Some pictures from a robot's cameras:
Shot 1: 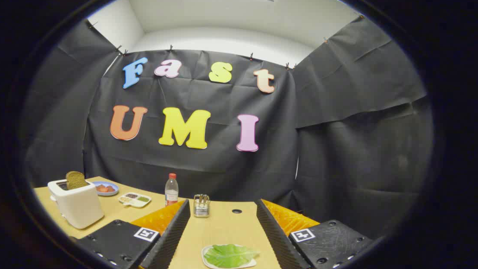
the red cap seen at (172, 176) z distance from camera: 21.1 inches
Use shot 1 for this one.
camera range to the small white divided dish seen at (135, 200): 19.2 inches
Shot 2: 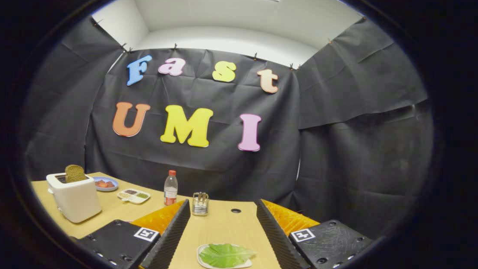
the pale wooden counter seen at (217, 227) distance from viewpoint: 16.7 inches
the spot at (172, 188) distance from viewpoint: 20.3 inches
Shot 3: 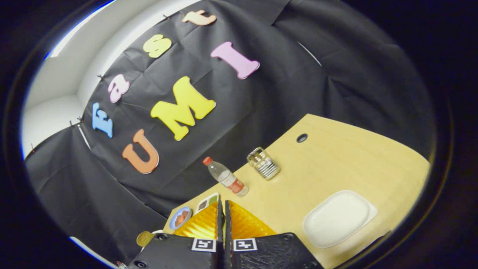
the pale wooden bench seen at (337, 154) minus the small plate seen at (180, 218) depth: -9.9 inches
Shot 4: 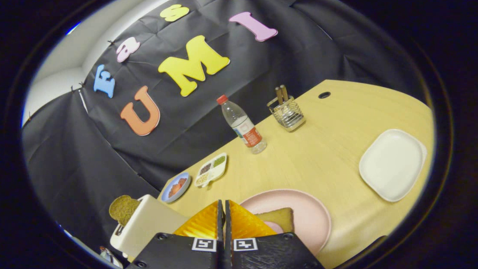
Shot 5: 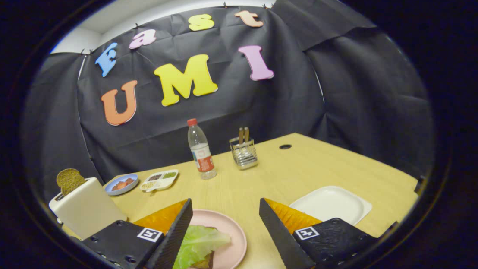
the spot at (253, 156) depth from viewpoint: 18.9 inches
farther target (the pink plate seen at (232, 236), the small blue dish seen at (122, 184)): the small blue dish
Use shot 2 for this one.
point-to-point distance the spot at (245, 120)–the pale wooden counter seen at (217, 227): 32.8 inches
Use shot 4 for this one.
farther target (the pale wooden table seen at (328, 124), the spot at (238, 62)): the spot at (238, 62)
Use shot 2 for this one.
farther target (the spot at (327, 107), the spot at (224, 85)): the spot at (224, 85)
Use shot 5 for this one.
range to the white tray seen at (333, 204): 7.2 inches
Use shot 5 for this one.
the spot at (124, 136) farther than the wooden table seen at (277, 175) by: 11.4 inches
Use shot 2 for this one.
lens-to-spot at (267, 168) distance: 39.8 inches
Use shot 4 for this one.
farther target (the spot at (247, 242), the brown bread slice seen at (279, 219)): the brown bread slice seen at (279, 219)
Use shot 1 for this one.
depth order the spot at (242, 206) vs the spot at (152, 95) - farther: the spot at (152, 95)
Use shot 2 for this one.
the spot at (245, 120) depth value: 40.9 inches
